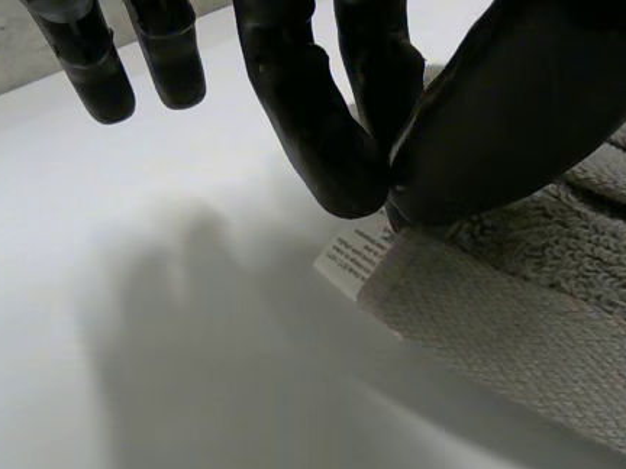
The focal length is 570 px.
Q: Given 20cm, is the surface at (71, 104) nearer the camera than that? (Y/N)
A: N
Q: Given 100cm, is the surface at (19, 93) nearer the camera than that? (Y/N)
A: Y
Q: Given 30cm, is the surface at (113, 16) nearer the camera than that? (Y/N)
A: N
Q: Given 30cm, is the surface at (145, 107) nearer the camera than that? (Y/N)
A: N
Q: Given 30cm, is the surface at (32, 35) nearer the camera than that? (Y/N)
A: N
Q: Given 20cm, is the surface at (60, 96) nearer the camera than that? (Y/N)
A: N
